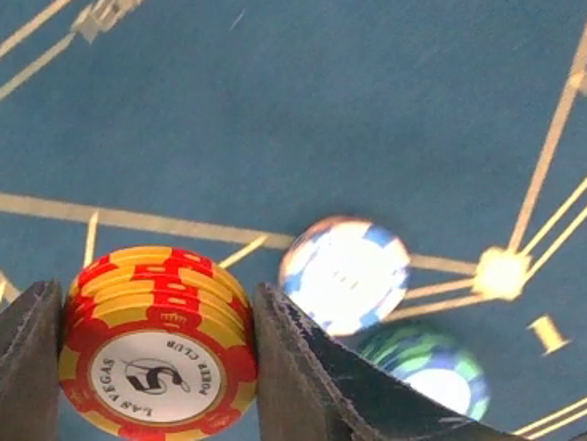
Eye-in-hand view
Compare the depth of the spot at pixel (196, 260) and the spot at pixel (562, 172); which is closer to the camera?
[A] the spot at pixel (562, 172) [B] the spot at pixel (196, 260)
B
Compare the depth of the spot at pixel (116, 58) and the spot at pixel (241, 261); which is closer to the camera?
[A] the spot at pixel (116, 58) [B] the spot at pixel (241, 261)
A
What is the direct line distance between the spot at pixel (116, 58) and the spot at pixel (562, 172)?
[A] 15.0 centimeters [B] 7.8 centimeters
A
So how far away from us is the spot at pixel (583, 94) in this picture?
[A] 23.6 centimeters [B] 75.0 centimeters [C] 51.1 centimeters [D] 34.7 centimeters
A
Let me know the depth of the spot at pixel (172, 46).
[A] 21.1 centimeters [B] 100.7 centimeters [C] 46.1 centimeters [D] 9.6 centimeters
A
i need the depth for the spot at pixel (48, 150)
[A] 11.7 centimeters [B] 6.3 centimeters [C] 21.7 centimeters
C
